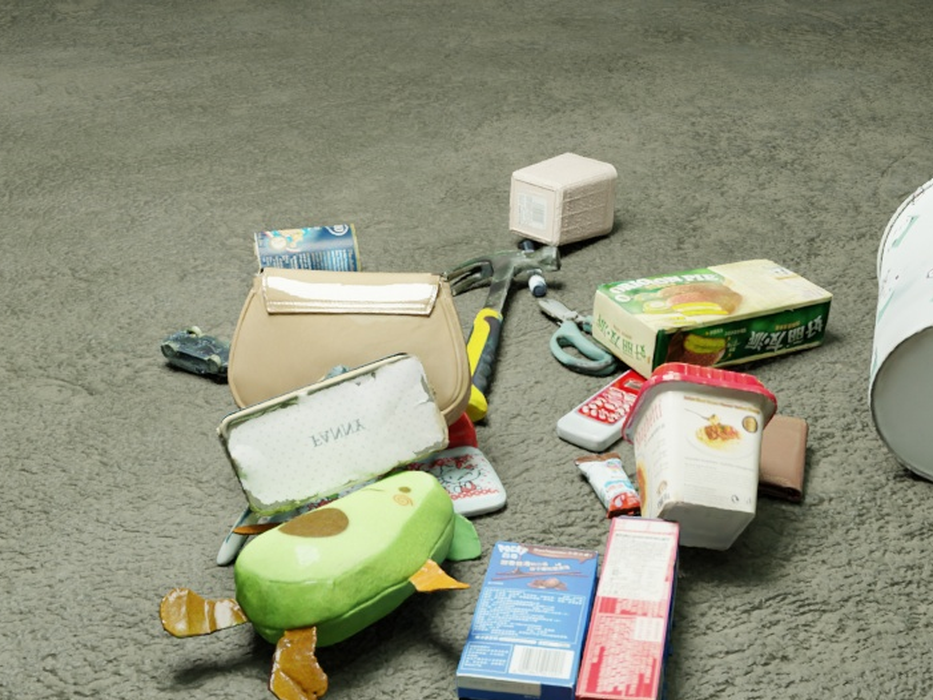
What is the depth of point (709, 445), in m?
0.96
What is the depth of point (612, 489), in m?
1.06
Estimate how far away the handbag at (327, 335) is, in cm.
106.5
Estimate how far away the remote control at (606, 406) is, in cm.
118.8
